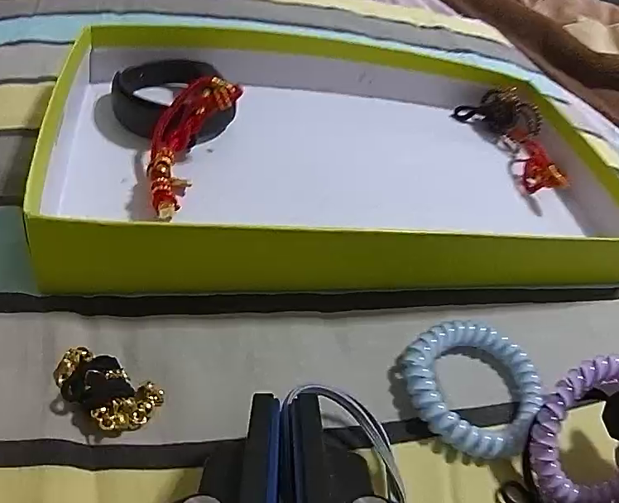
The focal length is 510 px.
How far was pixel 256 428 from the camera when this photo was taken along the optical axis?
0.102 metres

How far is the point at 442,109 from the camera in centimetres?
31.1

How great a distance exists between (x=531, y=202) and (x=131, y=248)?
213mm

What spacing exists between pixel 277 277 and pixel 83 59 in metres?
0.157

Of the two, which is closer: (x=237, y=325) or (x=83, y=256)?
(x=83, y=256)

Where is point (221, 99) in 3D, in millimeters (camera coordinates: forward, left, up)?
(201, 36, 63)

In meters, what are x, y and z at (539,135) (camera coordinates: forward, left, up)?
(0.305, -0.151, 0.077)

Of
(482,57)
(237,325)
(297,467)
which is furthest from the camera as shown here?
(482,57)

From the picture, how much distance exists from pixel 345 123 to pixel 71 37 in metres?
0.187

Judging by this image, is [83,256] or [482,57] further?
[482,57]

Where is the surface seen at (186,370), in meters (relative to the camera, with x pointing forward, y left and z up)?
(0.149, 0.037, -0.036)

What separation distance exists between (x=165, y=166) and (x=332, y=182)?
0.250 ft

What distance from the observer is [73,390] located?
12.7 cm

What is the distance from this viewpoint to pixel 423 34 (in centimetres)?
41.9

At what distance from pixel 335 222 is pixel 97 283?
9.9 cm

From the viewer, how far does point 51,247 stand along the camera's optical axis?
5.42 inches

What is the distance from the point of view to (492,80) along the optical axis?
308mm

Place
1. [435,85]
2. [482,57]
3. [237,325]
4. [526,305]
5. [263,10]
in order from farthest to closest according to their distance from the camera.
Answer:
[482,57] → [263,10] → [435,85] → [526,305] → [237,325]

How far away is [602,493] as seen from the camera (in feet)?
0.427

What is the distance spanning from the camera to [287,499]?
89 millimetres

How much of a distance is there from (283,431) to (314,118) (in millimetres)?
191

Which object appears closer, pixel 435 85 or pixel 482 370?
pixel 482 370

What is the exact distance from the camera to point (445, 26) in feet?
1.469
